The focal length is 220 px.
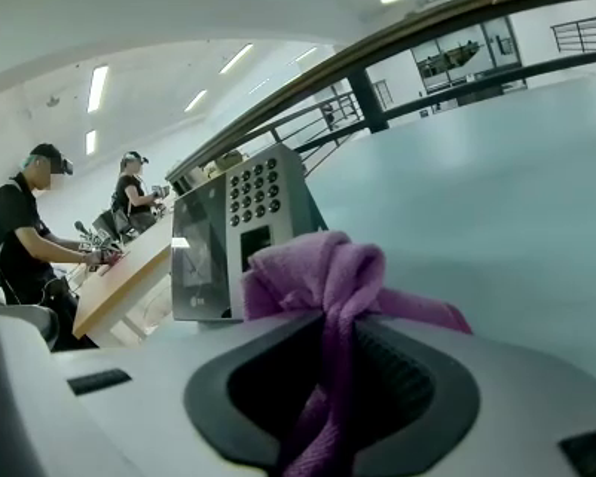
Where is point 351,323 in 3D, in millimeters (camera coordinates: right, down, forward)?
(24, 41, 103)

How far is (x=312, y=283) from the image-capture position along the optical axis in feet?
0.372

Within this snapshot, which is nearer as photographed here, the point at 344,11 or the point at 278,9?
the point at 278,9

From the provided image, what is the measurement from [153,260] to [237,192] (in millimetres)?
651

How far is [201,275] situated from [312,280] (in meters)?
0.128

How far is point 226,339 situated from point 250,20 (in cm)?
325.4

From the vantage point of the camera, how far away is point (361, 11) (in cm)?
323.4

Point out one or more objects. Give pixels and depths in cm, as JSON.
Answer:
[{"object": "cloth", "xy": [327, 286], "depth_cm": 10.9}]

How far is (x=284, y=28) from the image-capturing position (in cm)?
238.5

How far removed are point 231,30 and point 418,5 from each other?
4935 mm

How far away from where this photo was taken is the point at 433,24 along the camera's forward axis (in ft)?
1.057

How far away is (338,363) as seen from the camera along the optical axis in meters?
0.107

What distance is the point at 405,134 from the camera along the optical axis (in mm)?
433

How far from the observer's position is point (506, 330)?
0.296 ft

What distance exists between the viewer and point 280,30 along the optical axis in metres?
2.336

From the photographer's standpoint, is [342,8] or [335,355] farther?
[342,8]

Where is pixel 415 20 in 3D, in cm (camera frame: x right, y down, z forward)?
(26.9, -52.7, 33.7)

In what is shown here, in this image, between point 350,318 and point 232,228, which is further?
point 232,228
